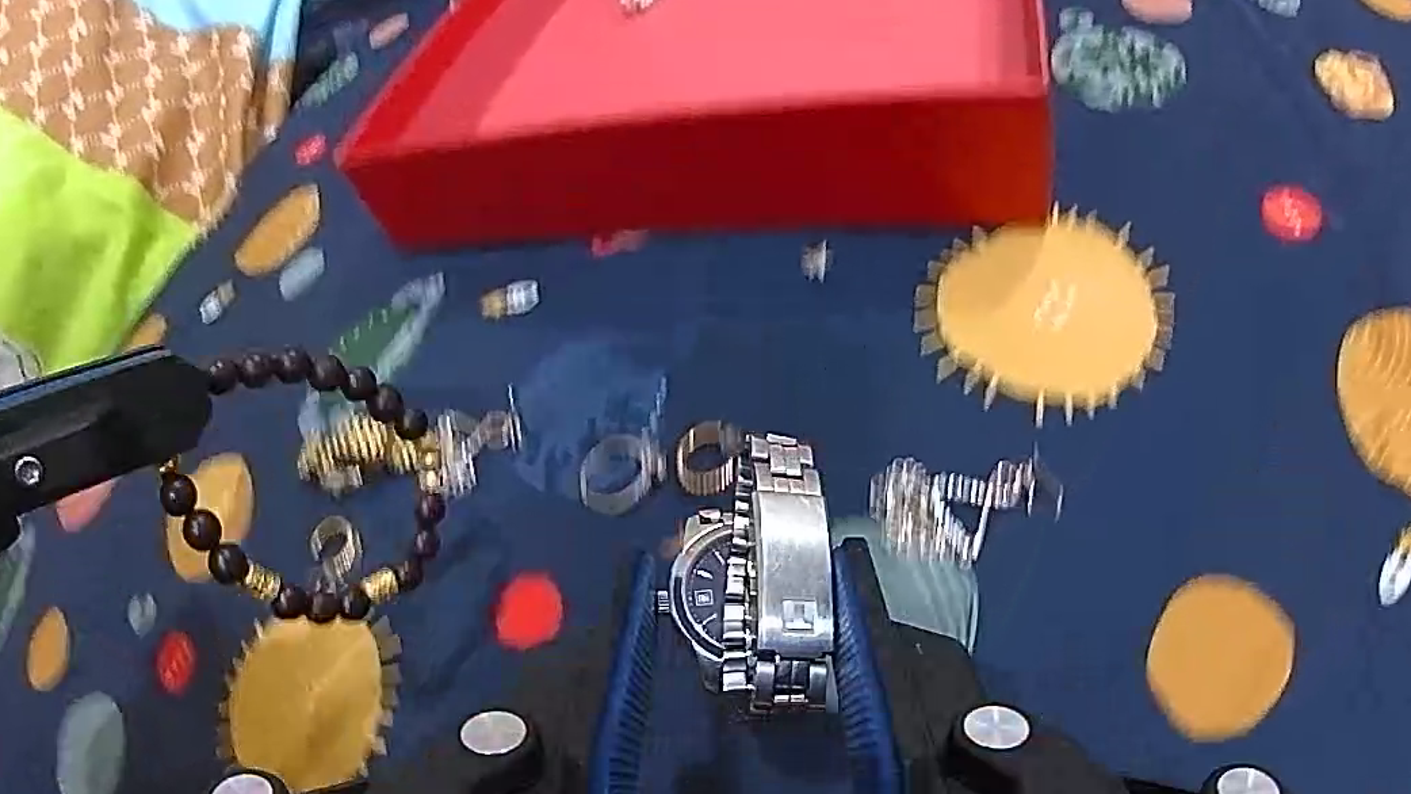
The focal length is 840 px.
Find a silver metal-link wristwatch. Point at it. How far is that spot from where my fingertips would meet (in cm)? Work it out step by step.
Where the fingertips would meet: pixel (750, 599), depth ≈ 12.9 cm
Silver metal-link wristwatch: pixel (780, 626), depth ≈ 11.0 cm
Forward = object depth - fingertip depth = 11.0 - 12.9 = -1.9 cm
Right of the fingertips ≈ 0.4 cm
Down from the fingertips ≈ -0.1 cm
Distance = √(forward² + right² + down²) = √((-1.9)² + 0.4² + (-0.1)²) = 1.9 cm
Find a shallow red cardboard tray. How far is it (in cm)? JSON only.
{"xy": [517, 149], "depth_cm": 25.0}
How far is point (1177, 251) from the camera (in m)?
0.22
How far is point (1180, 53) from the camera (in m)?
0.27
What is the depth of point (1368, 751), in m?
0.13
